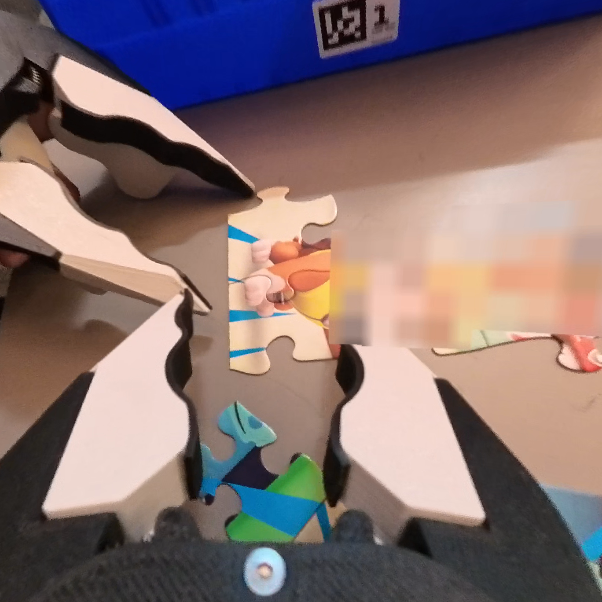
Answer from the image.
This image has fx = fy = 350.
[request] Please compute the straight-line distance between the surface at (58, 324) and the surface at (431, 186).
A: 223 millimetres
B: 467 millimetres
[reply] A
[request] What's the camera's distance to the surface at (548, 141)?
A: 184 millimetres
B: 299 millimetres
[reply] A
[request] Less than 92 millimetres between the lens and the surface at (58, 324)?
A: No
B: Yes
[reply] A
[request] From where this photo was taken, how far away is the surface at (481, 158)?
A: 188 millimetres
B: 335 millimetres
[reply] A
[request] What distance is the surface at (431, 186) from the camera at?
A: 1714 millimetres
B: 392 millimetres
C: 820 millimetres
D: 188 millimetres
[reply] D
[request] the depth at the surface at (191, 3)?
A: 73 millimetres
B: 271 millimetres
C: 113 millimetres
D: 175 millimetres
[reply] D
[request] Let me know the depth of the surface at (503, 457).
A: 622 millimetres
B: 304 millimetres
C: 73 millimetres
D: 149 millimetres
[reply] C
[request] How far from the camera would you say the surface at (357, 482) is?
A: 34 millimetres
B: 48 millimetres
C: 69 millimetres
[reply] C
